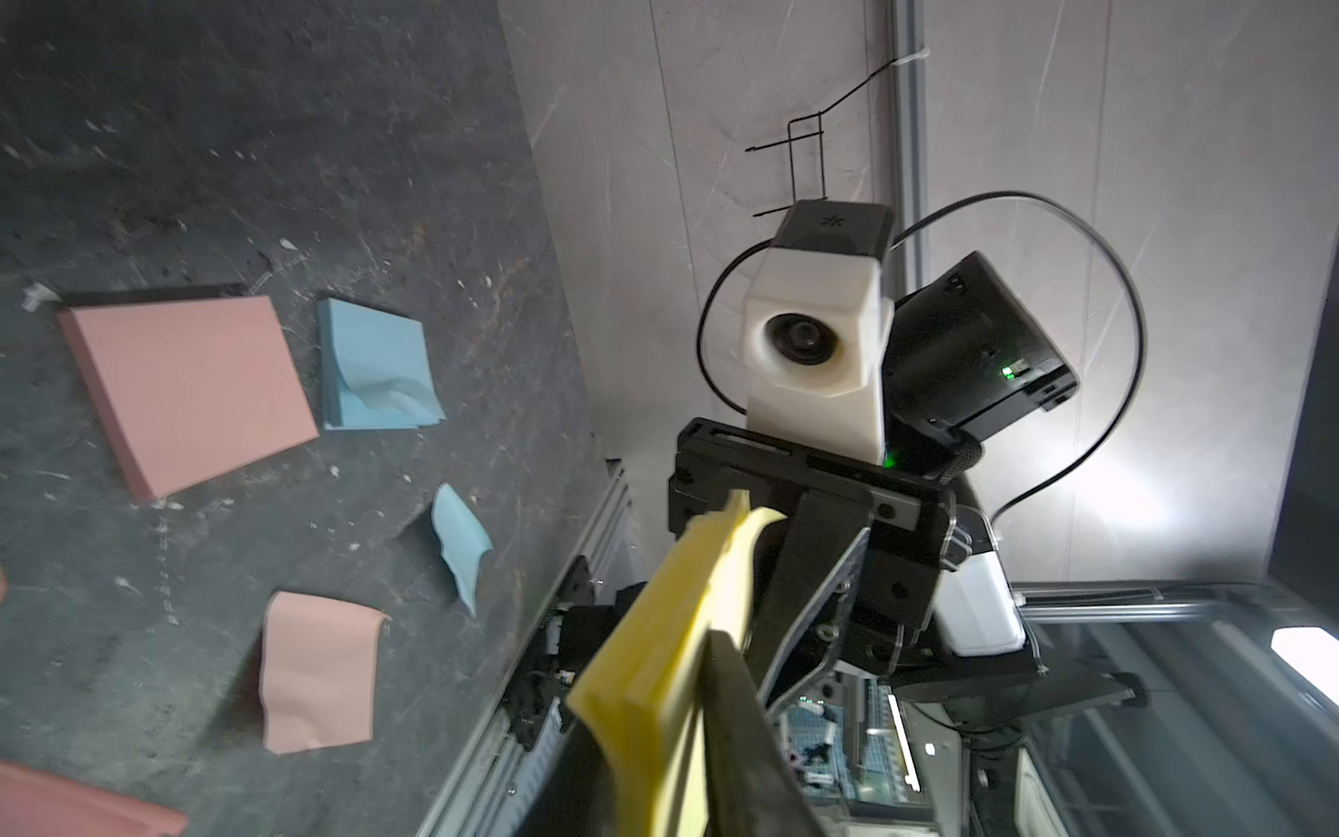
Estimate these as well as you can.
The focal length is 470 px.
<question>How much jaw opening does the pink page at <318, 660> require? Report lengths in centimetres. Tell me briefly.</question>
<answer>Just about 6.7 cm.</answer>
